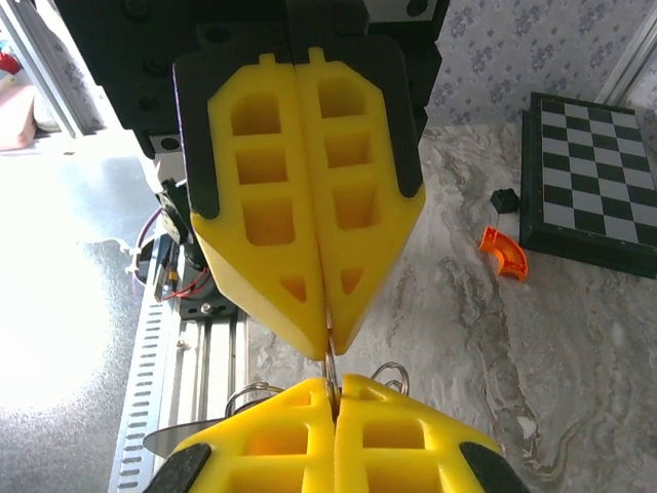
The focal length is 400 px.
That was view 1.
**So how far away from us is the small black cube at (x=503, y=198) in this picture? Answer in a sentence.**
The small black cube at (x=503, y=198) is at a depth of 604 mm.

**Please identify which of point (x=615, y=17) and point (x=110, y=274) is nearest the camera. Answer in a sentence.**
Comparing point (x=615, y=17) and point (x=110, y=274), the smaller distance from the camera belongs to point (x=110, y=274).

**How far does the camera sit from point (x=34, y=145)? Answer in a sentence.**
Point (x=34, y=145) has a depth from the camera of 685 mm.

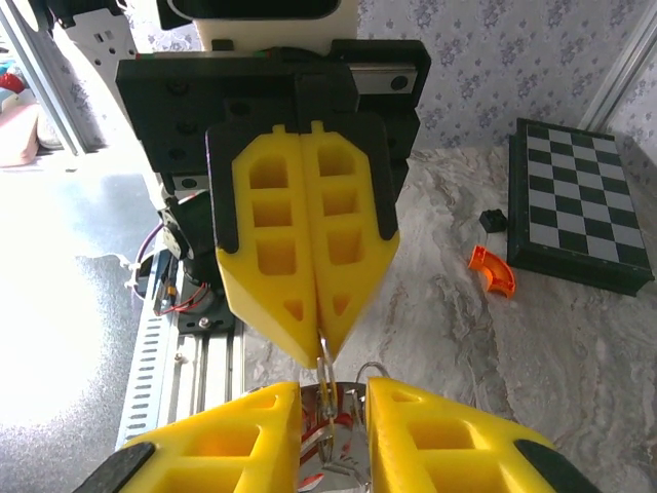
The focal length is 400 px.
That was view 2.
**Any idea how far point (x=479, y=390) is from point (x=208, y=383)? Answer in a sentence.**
Point (x=208, y=383) lies at a distance from point (x=479, y=390) of about 315 mm.

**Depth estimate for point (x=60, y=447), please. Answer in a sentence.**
The estimated depth of point (x=60, y=447) from the camera is 410 mm.

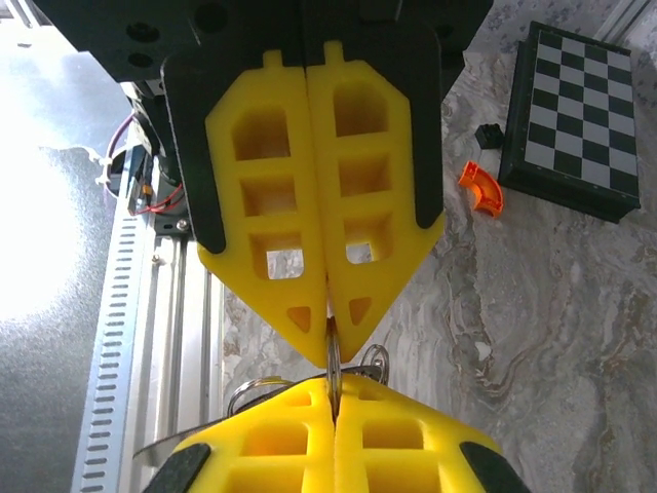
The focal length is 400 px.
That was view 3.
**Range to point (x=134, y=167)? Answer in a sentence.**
From the viewpoint of this photo, point (x=134, y=167) is 526 mm away.

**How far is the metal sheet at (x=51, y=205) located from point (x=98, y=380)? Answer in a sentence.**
Taking depth into account, the metal sheet at (x=51, y=205) and point (x=98, y=380) are 229 mm apart.

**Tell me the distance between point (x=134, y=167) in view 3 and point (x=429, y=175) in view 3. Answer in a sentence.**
The direct distance between point (x=134, y=167) in view 3 and point (x=429, y=175) in view 3 works out to 532 mm.

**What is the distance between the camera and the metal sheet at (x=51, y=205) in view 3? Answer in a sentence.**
The metal sheet at (x=51, y=205) in view 3 lies at roughly 486 mm from the camera.

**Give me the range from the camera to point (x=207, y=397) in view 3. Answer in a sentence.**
The estimated depth of point (x=207, y=397) in view 3 from the camera is 404 mm.

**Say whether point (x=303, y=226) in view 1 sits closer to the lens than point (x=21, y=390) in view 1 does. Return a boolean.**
True

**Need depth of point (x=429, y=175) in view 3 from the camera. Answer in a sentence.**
The distance from the camera to point (x=429, y=175) in view 3 is 82 mm.

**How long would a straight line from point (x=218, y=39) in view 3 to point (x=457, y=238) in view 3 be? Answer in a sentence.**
The segment joining point (x=218, y=39) in view 3 and point (x=457, y=238) in view 3 has a length of 488 mm.

